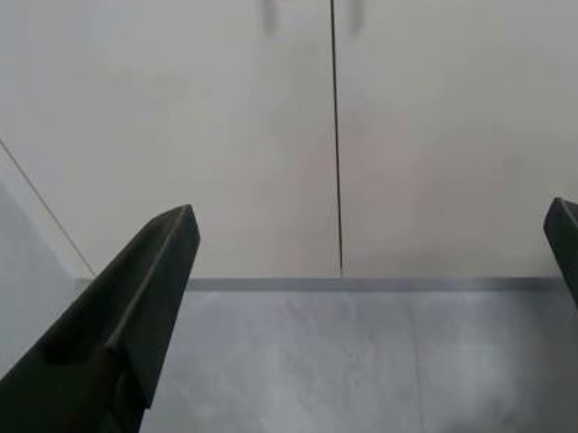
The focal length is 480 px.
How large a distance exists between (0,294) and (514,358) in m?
0.808

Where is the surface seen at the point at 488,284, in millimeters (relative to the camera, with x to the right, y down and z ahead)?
(391, 132, 876)

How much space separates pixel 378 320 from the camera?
0.872 meters

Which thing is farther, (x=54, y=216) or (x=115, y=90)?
(x=54, y=216)

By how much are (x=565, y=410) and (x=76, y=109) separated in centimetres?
83.5

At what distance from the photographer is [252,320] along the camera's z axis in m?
0.903

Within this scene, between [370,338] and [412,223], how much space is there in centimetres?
27.7

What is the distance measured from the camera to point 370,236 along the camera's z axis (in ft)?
2.311

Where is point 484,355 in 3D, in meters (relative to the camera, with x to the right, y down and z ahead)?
(0.348, 0.246, 0.792)

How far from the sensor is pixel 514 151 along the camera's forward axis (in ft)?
1.838

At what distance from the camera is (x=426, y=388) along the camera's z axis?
76.7 centimetres

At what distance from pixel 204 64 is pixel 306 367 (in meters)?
0.542

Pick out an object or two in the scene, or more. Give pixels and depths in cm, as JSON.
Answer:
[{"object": "cabinet doors", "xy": [335, 103], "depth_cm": 53.5}]

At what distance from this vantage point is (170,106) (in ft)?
1.835

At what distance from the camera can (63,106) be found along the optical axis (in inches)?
22.51

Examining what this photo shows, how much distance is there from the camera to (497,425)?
0.710 meters

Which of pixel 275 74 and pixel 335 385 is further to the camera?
pixel 335 385

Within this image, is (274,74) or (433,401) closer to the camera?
(274,74)
